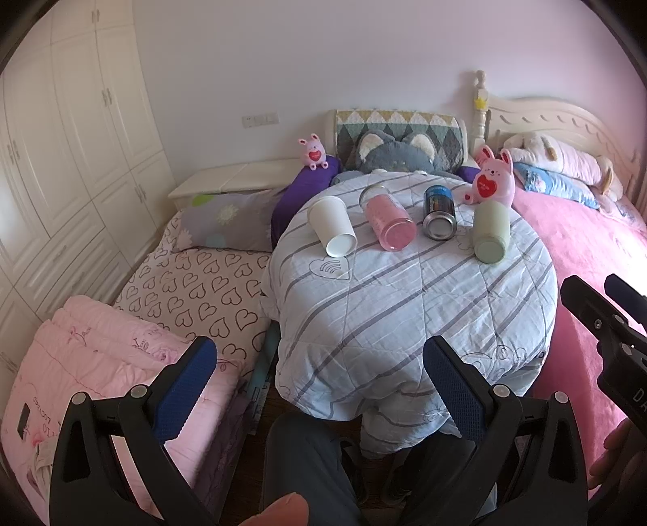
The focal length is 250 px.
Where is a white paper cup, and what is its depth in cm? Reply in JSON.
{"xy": [328, 219], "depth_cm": 39.9}
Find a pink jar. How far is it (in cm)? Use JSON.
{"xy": [394, 227], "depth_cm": 37.5}
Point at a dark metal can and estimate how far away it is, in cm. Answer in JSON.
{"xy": [439, 225], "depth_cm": 39.5}
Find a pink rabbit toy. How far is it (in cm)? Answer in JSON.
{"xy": [313, 155], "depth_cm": 104.4}
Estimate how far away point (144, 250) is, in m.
1.623
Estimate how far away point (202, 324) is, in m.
0.866
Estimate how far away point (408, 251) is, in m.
0.404
